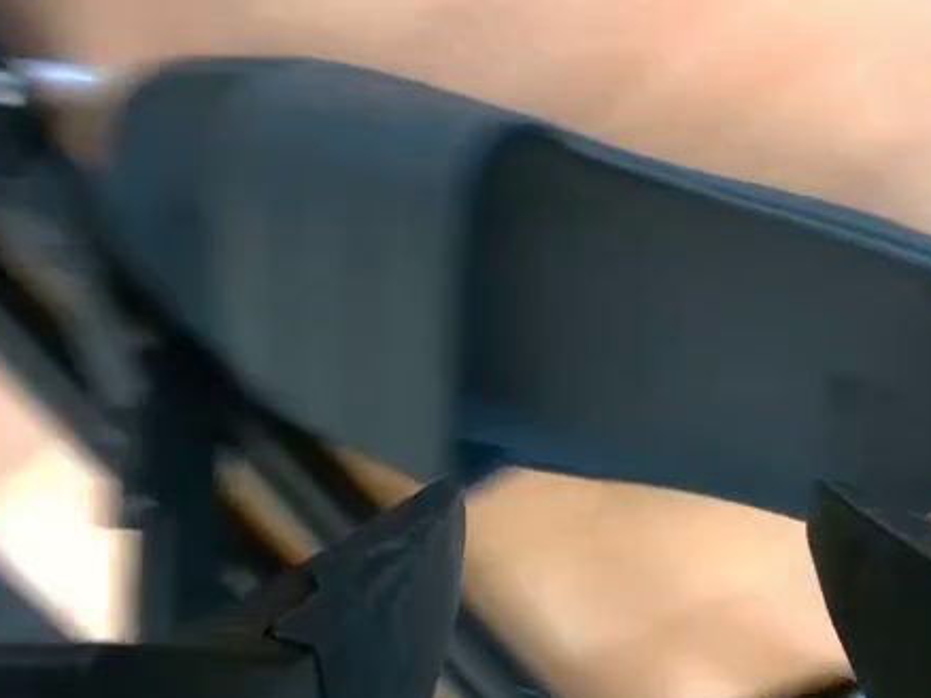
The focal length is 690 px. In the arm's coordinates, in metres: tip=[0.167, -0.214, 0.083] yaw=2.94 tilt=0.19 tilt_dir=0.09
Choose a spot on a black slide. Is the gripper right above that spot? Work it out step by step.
Black slide: at (572, 316)
Going straight down, the gripper lands at: (649, 358)
Offset right in the image ≈ -0.018 m
Offset up in the image ≈ 0.011 m
Image right, in the arm's axes = (cos(yaw), sin(yaw)) = (cos(2.94), sin(2.94)) = (-0.980, 0.200)
Image up, in the arm's axes = (-sin(yaw), cos(yaw)) = (-0.200, -0.980)
Move = offset right × image right + offset up × image up = -0.018 × (-0.980, 0.200) + 0.011 × (-0.200, -0.980) = (0.015, -0.014) m
Target = tip + move = (0.167, -0.214) + (0.015, -0.014) = (0.182, -0.228) m
Distance to move = √(0.015² + (-0.014)²) = 0.021 m
Lined up (within 0.02 m)? 0.021 ≥ 0.02, so no
